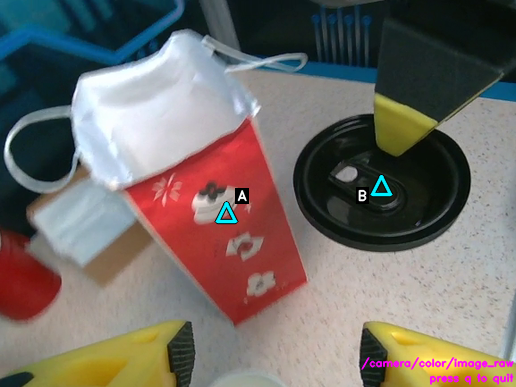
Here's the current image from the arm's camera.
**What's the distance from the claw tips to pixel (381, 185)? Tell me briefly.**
Pixel (381, 185) is 0.131 m away.

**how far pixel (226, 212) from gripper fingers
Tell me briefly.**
About 0.212 m from pixel (226, 212).

